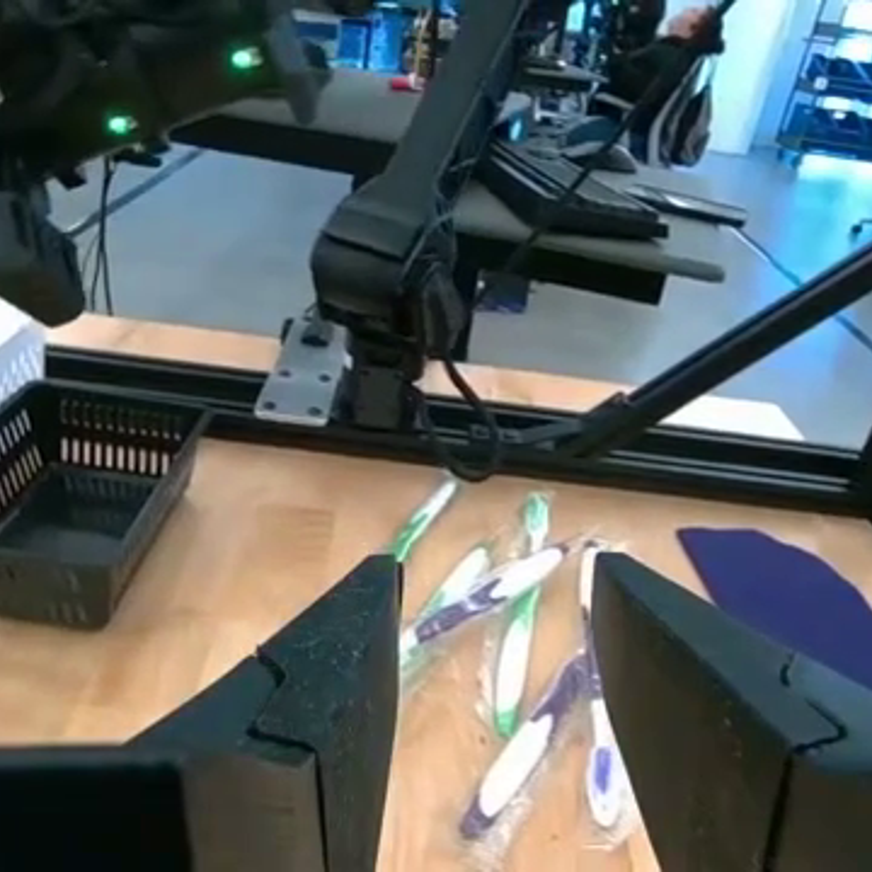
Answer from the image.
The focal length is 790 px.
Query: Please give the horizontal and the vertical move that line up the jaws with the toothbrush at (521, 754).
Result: right 1.3 inches, down 7.2 inches
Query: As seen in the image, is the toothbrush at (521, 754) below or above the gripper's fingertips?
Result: below
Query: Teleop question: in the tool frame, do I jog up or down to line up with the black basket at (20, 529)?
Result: down
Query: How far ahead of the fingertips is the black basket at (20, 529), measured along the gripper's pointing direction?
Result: about 11.3 inches
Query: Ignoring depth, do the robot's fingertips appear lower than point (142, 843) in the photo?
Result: no
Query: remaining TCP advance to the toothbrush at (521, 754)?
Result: about 6.7 inches
